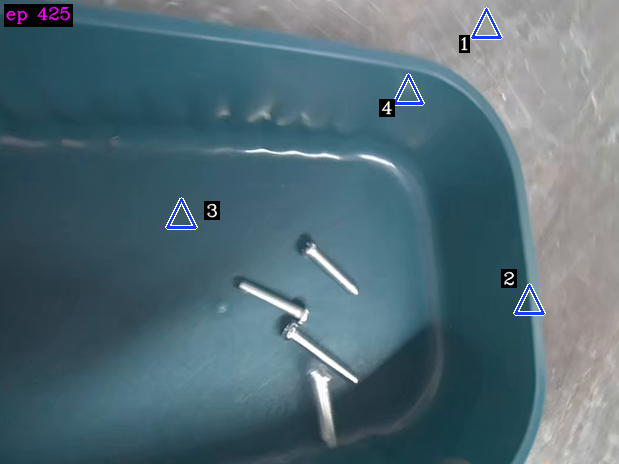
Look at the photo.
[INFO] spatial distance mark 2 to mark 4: 9 centimeters
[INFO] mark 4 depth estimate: 16 centimeters
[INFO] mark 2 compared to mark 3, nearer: Mark 2
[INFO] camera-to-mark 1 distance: 25 centimeters
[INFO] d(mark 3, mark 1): 21 centimeters
